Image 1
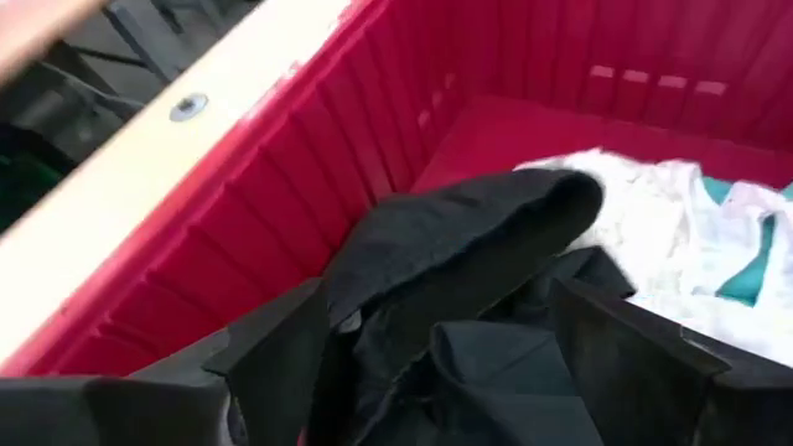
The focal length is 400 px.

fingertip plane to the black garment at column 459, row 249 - 16.0 cm.
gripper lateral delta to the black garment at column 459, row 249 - 3.0 cm to the right.
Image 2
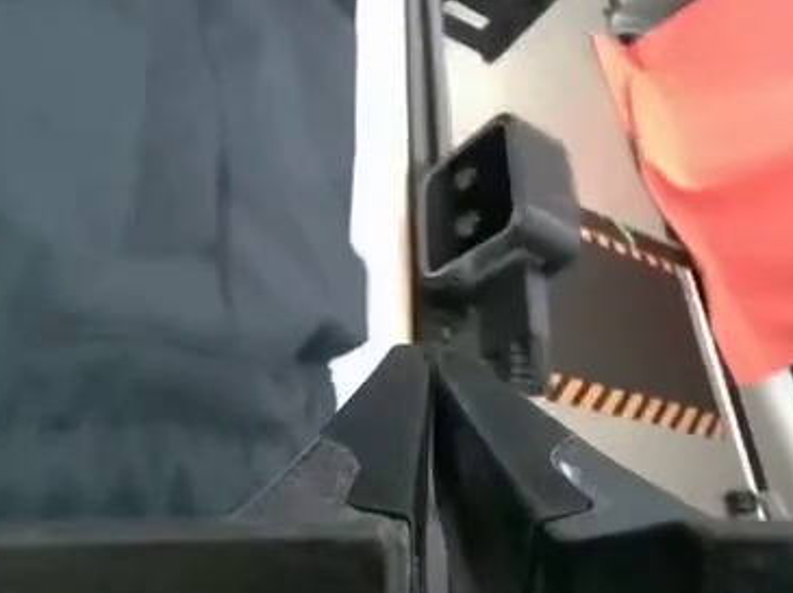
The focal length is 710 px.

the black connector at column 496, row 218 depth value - 21.3 cm.
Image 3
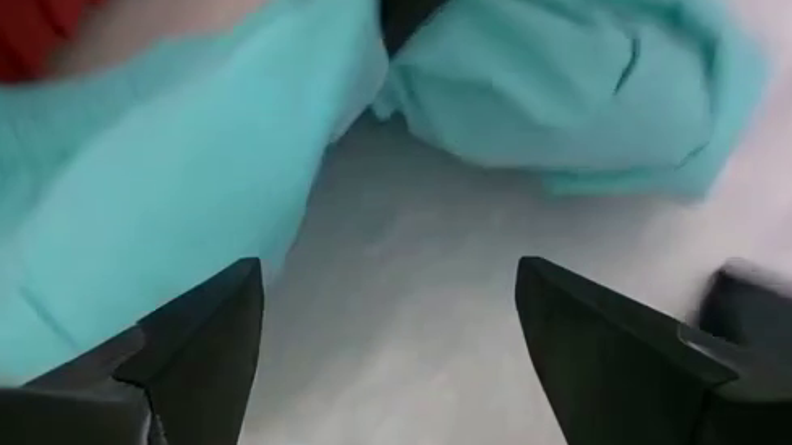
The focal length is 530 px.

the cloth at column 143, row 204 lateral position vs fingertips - 6.6 cm to the left.
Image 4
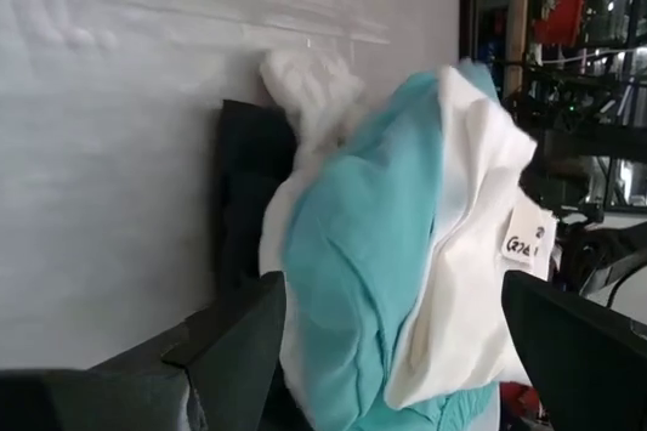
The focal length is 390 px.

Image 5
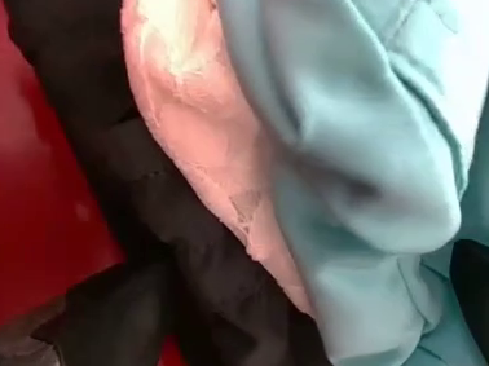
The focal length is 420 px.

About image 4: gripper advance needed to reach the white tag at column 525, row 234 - 15.3 cm.
